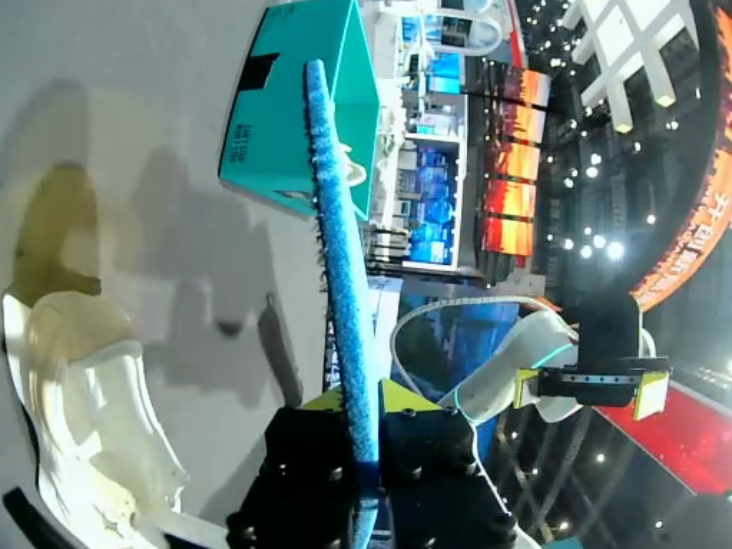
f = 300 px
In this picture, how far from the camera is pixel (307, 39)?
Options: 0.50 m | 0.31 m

0.31 m

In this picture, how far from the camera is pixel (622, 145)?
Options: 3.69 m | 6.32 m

3.69 m

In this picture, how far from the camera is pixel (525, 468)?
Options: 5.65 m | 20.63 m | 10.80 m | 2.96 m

5.65 m

